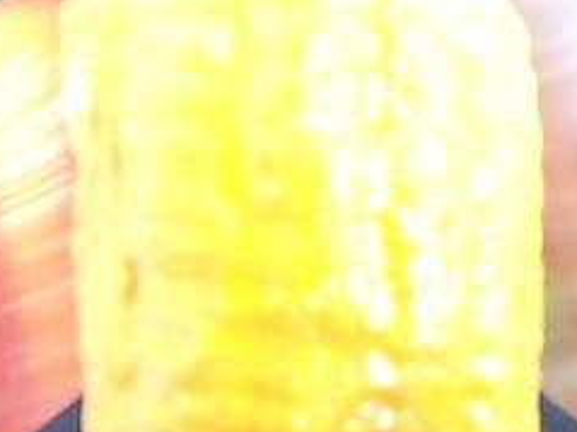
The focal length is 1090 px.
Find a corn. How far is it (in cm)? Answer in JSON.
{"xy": [300, 76], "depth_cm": 8.7}
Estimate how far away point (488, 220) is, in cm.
9.3
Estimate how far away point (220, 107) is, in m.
0.087
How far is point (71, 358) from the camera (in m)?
0.283
